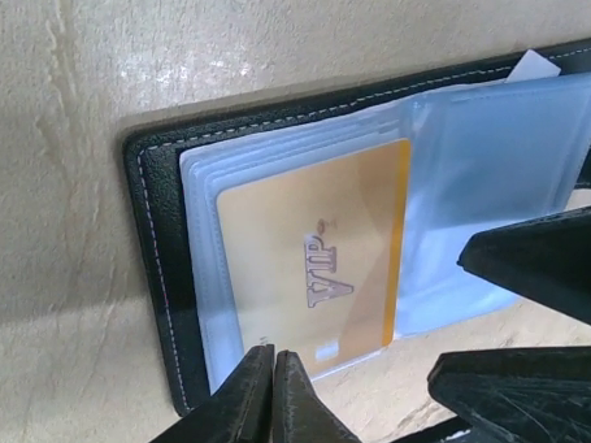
which direction does the card holder @ (156, 146) need to be dragged to reach the tan card, right or left? Right.
In the image, should the card holder @ (156, 146) move up or down to reach the tan card? Down.
